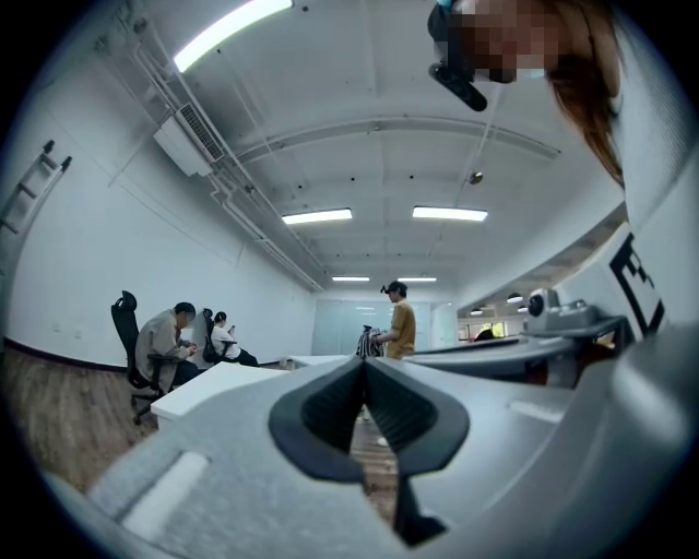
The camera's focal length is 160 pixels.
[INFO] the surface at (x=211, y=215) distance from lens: 7 ft
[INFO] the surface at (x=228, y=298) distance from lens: 8 ft
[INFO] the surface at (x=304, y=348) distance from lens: 17 ft
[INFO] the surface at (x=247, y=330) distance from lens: 10 ft
